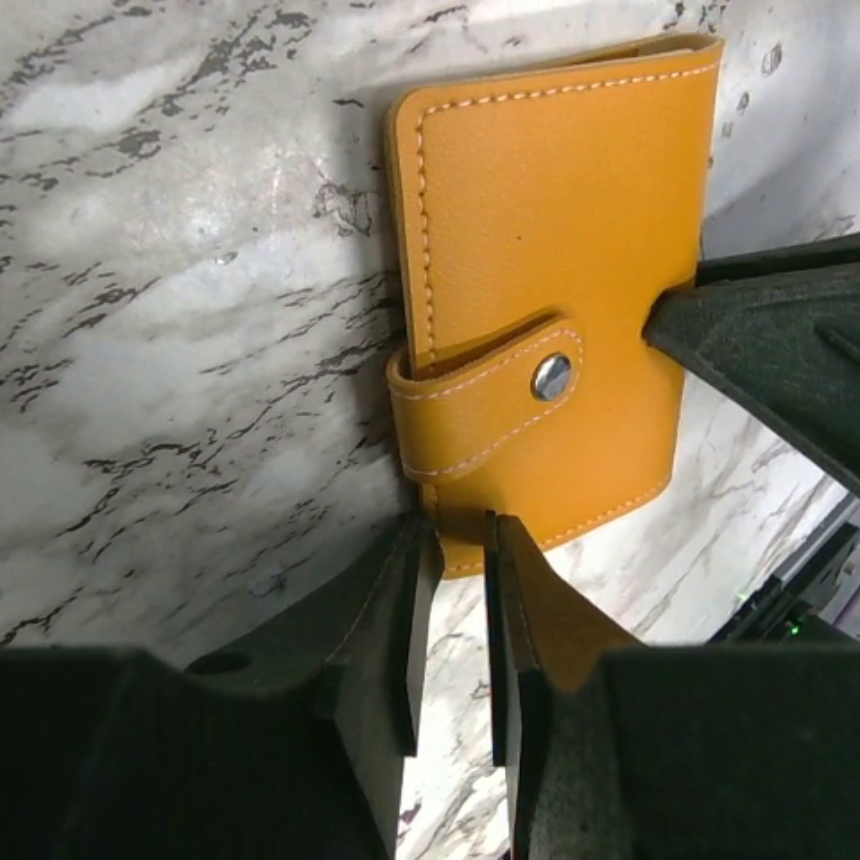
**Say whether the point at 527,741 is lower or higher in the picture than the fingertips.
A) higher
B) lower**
B

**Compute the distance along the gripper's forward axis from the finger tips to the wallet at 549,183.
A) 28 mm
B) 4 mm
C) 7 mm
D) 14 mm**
A

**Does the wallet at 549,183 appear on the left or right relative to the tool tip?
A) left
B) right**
B

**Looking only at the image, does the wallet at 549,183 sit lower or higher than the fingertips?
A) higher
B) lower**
A

